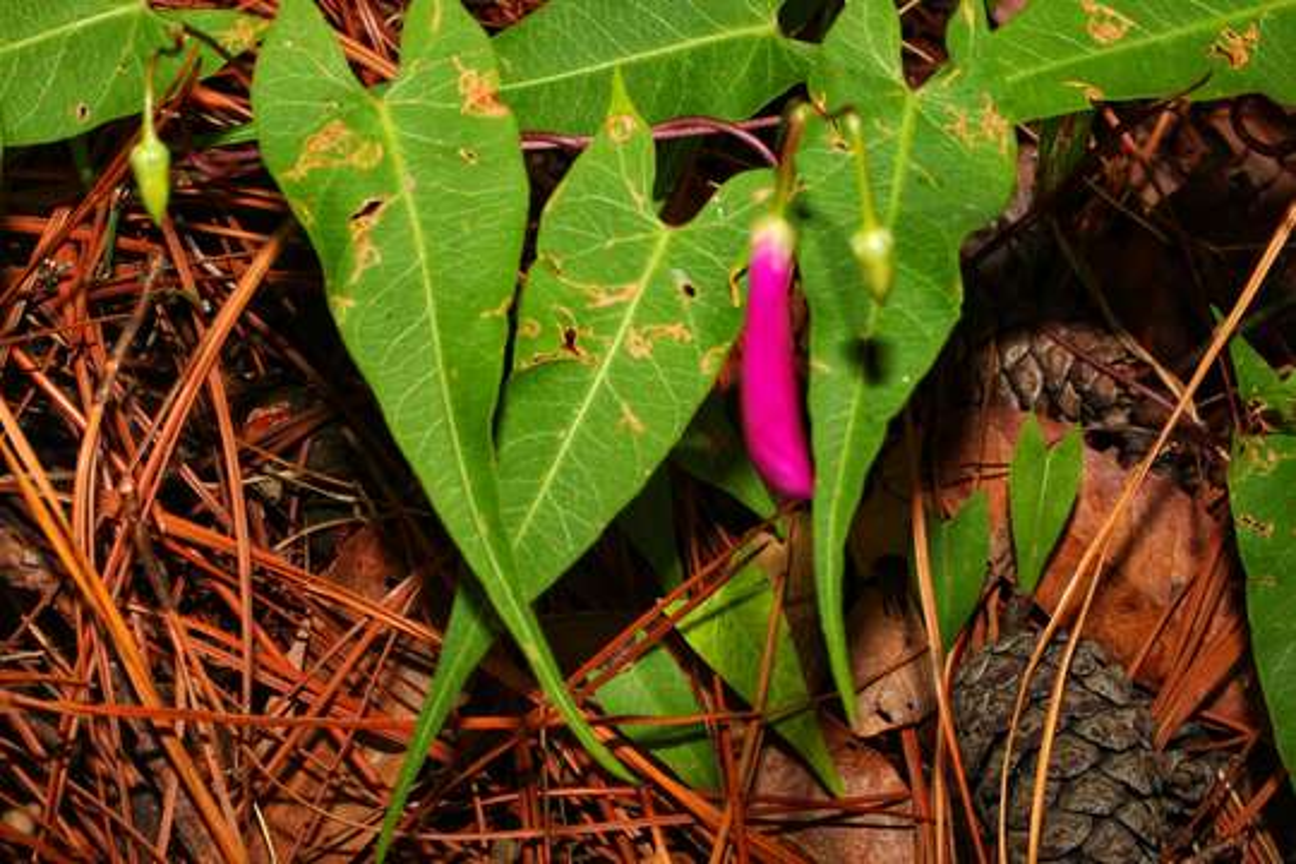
[INFO] camera depth of the leaf midrib at (438, 344) (cm): 35.1
[INFO] camera depth of the curled dry leaf at (1134, 570) (cm): 43.9
[INFO] camera depth of the dry brown leaf at (889, 661) (cm): 43.3
